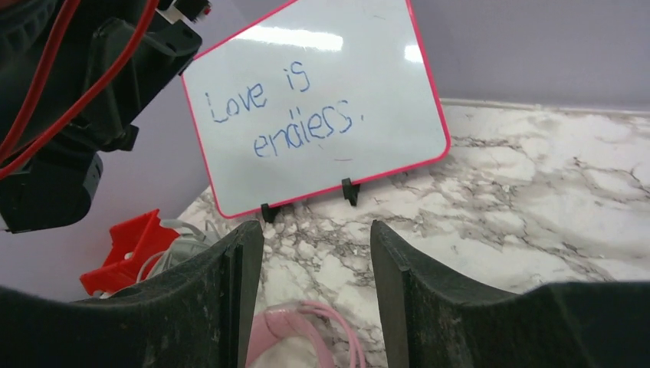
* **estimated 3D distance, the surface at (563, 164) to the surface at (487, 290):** 0.41 m
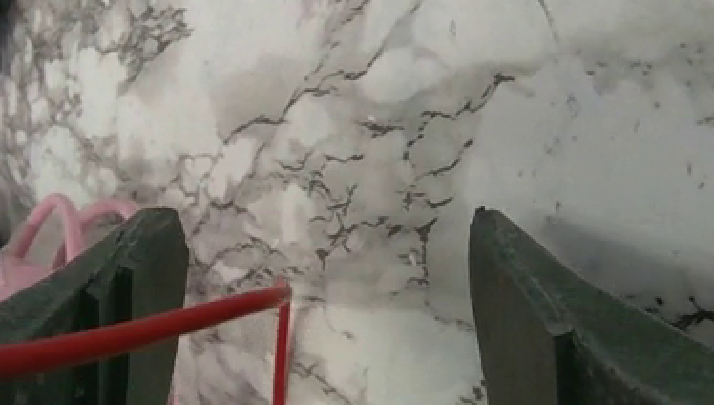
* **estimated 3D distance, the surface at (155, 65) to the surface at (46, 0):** 0.16 m
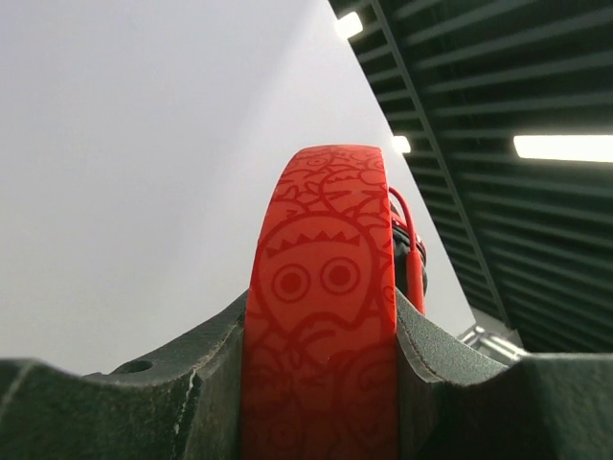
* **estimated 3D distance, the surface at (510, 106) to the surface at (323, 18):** 1.59 m
